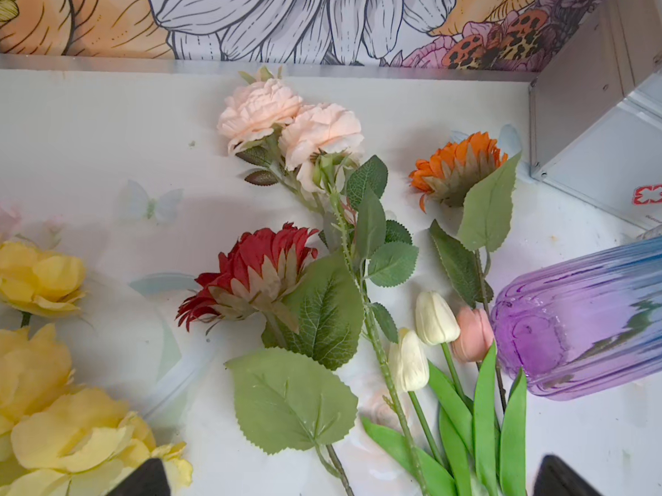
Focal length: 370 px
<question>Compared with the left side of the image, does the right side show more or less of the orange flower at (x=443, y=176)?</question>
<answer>more</answer>
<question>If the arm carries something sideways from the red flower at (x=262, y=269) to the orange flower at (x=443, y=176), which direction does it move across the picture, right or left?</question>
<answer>right</answer>
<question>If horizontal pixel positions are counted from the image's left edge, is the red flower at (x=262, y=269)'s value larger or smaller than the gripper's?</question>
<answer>smaller</answer>
